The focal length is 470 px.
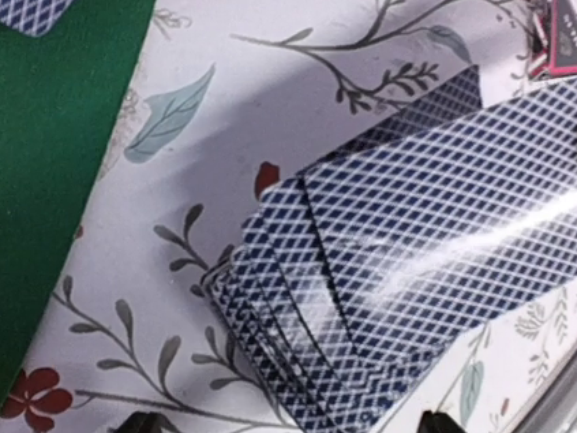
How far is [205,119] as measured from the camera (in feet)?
0.374

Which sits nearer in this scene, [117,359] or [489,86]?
[117,359]

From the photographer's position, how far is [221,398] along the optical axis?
11.9 centimetres

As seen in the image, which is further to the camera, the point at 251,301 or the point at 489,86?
the point at 489,86

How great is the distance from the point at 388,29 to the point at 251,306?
0.322ft

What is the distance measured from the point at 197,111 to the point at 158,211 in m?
0.027

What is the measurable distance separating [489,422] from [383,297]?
0.123m

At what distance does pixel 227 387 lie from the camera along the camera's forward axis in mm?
120

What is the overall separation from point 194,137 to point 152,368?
0.059 m

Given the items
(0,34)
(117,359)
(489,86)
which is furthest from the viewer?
(489,86)

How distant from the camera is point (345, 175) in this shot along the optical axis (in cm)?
10.1

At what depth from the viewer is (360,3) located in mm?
136

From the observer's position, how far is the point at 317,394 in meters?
0.113

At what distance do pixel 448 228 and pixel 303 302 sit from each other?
3.9 cm

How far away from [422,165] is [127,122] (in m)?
0.070

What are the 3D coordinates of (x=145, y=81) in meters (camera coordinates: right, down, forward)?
(-0.035, -0.033, 0.106)

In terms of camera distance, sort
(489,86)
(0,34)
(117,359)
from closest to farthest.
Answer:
(0,34), (117,359), (489,86)

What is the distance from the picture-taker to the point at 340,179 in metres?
0.101

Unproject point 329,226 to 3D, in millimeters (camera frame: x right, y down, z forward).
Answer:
(9, 2, 103)

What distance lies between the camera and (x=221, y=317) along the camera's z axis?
0.119m

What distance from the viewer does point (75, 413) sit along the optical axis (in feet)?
0.330

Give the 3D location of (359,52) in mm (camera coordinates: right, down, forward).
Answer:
(22, -50, 136)
